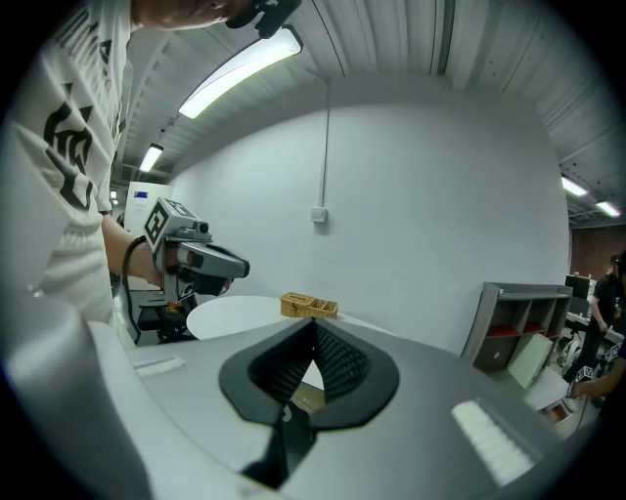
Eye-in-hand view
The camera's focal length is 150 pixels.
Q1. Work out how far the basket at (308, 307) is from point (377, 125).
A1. roughly 121.7cm

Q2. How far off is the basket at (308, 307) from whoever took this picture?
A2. The depth is 73.5cm.

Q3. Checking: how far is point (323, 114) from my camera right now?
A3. 92.0cm or so.

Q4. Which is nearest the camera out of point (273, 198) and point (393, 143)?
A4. The nearer one is point (393, 143).

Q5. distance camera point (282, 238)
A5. Around 105.1cm.

